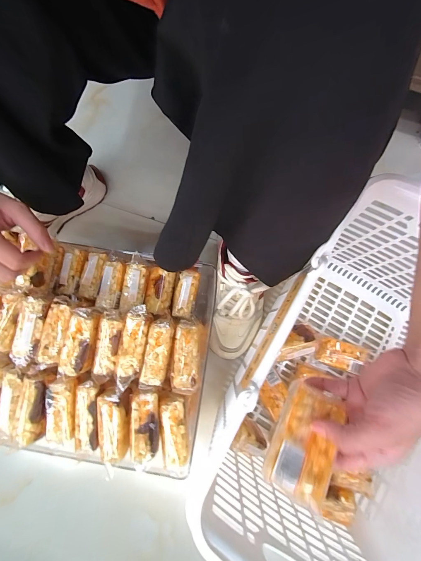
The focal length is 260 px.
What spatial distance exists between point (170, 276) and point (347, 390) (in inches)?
10.60

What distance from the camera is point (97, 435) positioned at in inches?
13.24

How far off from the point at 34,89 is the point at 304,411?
0.38m

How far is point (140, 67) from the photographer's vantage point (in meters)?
0.35

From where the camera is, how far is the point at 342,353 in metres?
0.48

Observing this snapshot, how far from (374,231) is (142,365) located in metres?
0.38

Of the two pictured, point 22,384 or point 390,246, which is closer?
point 22,384

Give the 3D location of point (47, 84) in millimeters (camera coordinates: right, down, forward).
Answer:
(-153, -183, 224)

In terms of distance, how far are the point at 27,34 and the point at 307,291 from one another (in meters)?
0.34

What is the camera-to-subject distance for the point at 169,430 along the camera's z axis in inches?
13.79

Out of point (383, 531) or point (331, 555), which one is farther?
point (383, 531)

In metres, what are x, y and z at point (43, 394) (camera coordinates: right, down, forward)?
(-0.216, 0.145, 0.335)

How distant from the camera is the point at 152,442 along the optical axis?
0.34m

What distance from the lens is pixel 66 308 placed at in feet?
1.15

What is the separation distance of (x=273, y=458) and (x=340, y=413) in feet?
0.23

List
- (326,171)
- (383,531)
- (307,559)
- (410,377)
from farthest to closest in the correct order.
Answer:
(383,531), (307,559), (410,377), (326,171)

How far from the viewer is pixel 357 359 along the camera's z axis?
47.6cm

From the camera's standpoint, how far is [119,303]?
40.4cm

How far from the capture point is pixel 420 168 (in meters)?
0.28

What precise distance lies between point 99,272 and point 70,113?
222 mm

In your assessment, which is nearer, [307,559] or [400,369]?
[400,369]

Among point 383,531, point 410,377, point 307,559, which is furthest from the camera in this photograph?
point 383,531

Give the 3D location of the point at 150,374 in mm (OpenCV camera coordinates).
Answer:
(-82, 121, 351)
